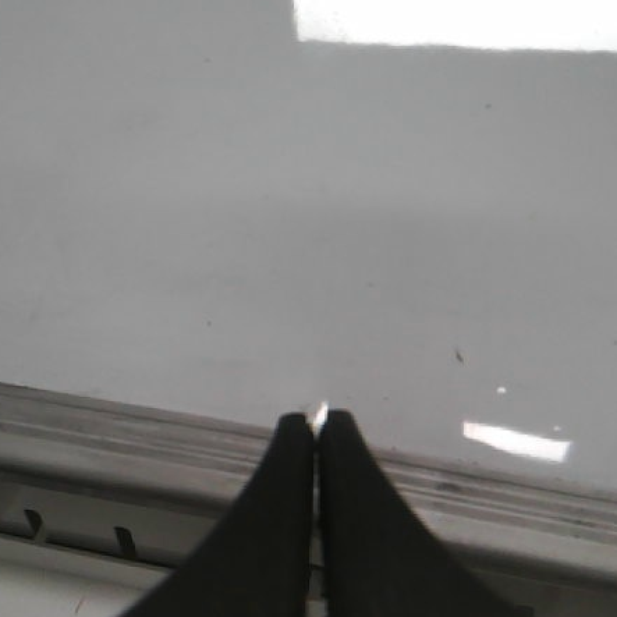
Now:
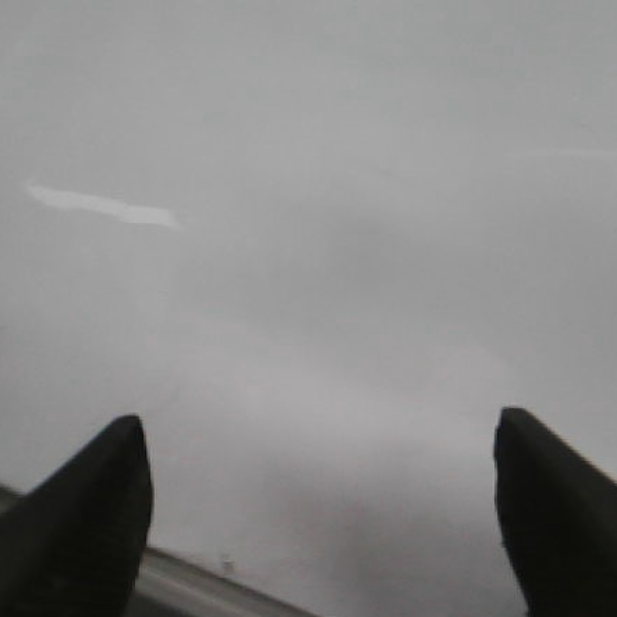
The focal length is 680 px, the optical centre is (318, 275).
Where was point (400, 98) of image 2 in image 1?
out of view
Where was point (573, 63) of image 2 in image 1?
out of view
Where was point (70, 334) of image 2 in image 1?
out of view
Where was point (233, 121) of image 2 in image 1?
out of view
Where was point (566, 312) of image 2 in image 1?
out of view
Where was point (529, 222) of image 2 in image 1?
out of view
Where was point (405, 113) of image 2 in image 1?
out of view
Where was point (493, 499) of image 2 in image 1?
on the gripper
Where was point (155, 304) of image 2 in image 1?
out of view
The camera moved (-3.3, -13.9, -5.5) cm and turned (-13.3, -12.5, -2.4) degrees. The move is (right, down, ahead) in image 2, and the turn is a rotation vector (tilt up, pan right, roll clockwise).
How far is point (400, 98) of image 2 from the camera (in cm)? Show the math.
Match in image 1: out of view, so can't triangulate
Depth by eye ≈ 22.2 cm
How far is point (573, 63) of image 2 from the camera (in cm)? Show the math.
Match in image 1: out of view, so can't triangulate
Depth by eye ≈ 21.3 cm
